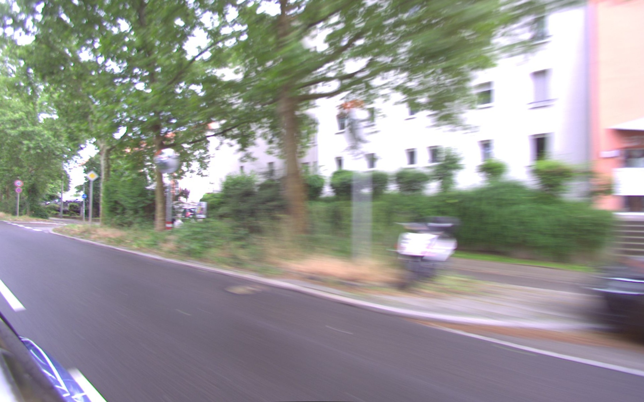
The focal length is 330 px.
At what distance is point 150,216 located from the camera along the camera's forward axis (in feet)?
47.6

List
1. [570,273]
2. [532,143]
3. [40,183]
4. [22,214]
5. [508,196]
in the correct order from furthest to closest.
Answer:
[40,183] > [22,214] > [532,143] > [508,196] > [570,273]

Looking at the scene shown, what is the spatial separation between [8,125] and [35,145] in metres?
2.67

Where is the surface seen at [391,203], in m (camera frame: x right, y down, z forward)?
(3.10, 0.13, 13.89)

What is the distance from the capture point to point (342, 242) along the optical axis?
6.70 metres

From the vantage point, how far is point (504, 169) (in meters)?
12.7

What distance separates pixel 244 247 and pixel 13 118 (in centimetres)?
2964

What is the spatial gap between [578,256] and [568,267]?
68 centimetres

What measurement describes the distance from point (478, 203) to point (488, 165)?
2.46 metres

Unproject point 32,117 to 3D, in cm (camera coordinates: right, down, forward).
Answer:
(-2715, -769, 3195)

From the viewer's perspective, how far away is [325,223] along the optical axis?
25.5 ft

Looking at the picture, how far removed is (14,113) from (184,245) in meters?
30.0

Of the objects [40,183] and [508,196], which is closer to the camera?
[508,196]

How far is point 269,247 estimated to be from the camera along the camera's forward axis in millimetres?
8052

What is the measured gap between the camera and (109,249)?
1183cm

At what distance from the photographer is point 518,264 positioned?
9.58 m

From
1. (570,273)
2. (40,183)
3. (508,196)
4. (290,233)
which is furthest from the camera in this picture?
(40,183)

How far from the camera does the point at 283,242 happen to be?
7.24 meters

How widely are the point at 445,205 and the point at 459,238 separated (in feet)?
3.96

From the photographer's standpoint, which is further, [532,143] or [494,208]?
[532,143]

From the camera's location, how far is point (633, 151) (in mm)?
11985

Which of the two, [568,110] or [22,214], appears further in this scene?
[22,214]

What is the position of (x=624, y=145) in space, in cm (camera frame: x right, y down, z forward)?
(1020, -177, 1112)
